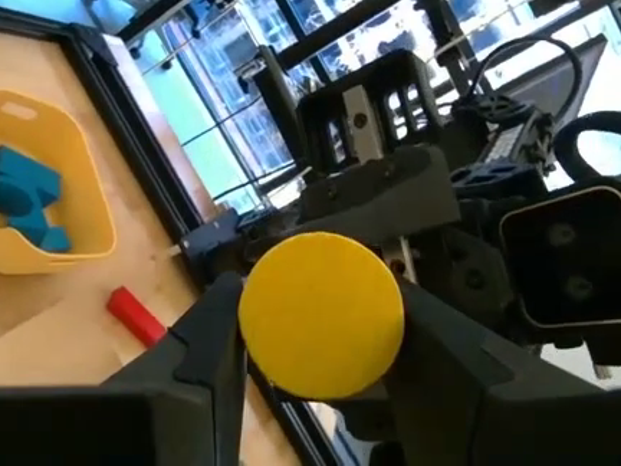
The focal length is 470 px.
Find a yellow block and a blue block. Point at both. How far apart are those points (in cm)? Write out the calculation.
Yellow block: at (321, 302), depth ≈ 7.9 cm
Blue block: at (5, 161), depth ≈ 38.3 cm
Gap across the image ≈ 23.1 cm
Depth gap = 38.3 − 7.9 = 30.4 cm
Straight-line distance = √(gap across the image² + depth gap²) = √(23.1² + 30.4²) = 38.2 cm
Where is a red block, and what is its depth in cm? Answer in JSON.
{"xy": [125, 307], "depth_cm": 46.3}
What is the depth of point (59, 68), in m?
0.571
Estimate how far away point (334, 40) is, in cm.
101.6
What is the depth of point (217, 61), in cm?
328.2
